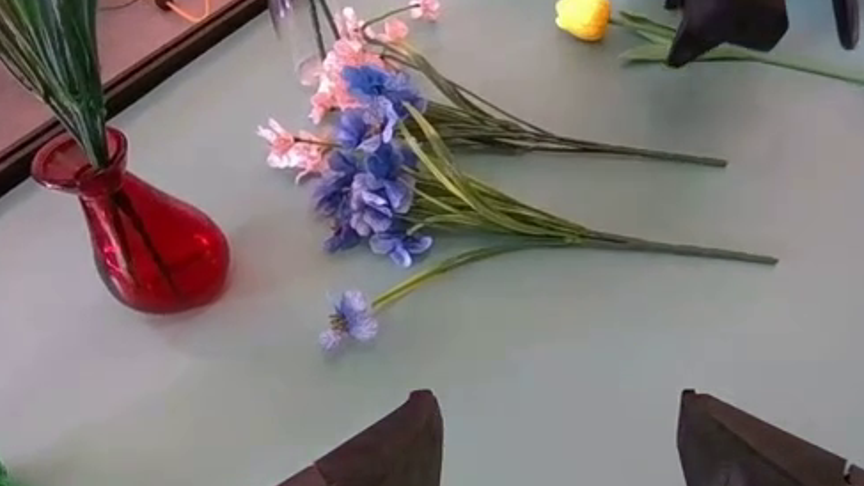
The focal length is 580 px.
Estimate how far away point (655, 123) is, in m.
0.420
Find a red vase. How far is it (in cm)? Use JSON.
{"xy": [160, 247], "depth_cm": 31.0}
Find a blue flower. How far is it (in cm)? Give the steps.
Position in the image: (396, 245)
Opposite edges: (369, 241), (423, 253)
Size in pixels = √((423 − 369)² + (253 − 241)²) = 55 px
Actual size ≈ 3.4 cm
Distance from the camera = focal length × actual size / size in pixels = 580 × 3.4 / 55 = 35.9 cm
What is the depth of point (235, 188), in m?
0.397
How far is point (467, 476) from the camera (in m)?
0.279
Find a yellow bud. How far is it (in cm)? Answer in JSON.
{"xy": [582, 25], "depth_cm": 47.0}
